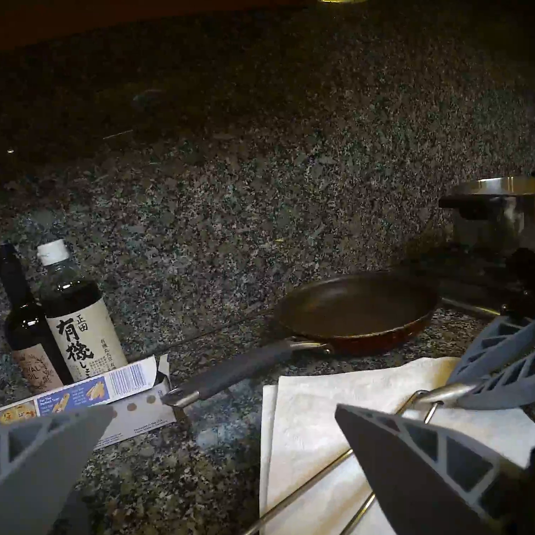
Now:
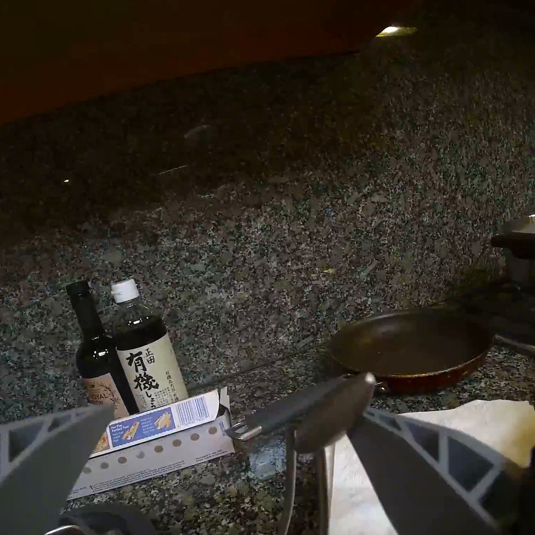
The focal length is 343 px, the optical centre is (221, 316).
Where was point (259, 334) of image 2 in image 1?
[204, 300]
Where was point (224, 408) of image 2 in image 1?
[162, 375]
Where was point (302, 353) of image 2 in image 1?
[249, 320]
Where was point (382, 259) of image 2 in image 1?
[330, 222]
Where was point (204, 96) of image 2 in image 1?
[143, 45]
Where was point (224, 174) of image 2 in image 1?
[164, 128]
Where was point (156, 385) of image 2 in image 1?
[90, 354]
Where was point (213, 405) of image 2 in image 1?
[150, 372]
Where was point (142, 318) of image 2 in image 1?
[72, 282]
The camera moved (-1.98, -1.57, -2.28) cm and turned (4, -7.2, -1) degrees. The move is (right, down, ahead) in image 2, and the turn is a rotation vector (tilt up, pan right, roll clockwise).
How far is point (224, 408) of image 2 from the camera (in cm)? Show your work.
Match in image 1: (162, 375)
Lens distortion: small
With the camera's turn undone = (162, 375) rotated by (-4, 7.2, 1) degrees = (204, 398)
Parallax in x = 204 − 224 = -20 px
Pixels from centre = 204 − 221 = -17 px
Depth = (focal length × move right − pixels from centre × move ahead) / parallax = (343 × (-1.98) − (-17) × (-2.28)) / (-20) = (-679.14 − 38.76) / (-20) = -717.9 / (-20) = 35.9 cm
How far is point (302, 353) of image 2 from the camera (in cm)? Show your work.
Match in image 1: (249, 320)
Lens distortion: small
With the camera's turn undone = (249, 320) rotated by (-4, 7.2, 1) degrees = (293, 345)
Parallax in x = 293 − 302 = -9 px, too small to triangulate
Estimated depth ≈ 57.3 cm
